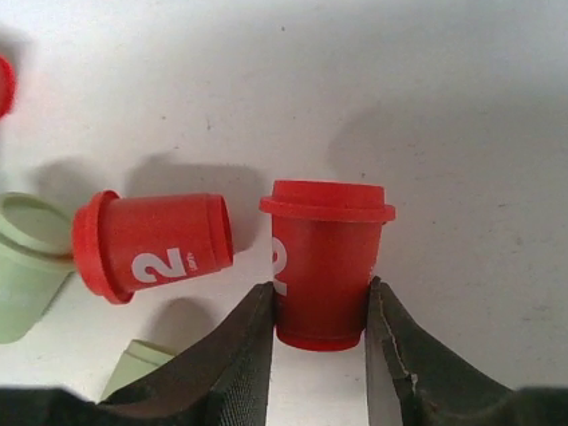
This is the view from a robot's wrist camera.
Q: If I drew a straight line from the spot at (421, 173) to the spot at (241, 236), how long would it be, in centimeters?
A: Straight line: 6 centimeters.
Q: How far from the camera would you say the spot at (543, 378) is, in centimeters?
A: 16 centimeters, roughly.
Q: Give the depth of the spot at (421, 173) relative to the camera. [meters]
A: About 0.17 meters from the camera.
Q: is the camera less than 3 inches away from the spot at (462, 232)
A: no
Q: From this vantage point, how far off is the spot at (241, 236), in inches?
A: 7 inches or so.
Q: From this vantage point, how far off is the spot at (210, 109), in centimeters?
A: 19 centimeters.
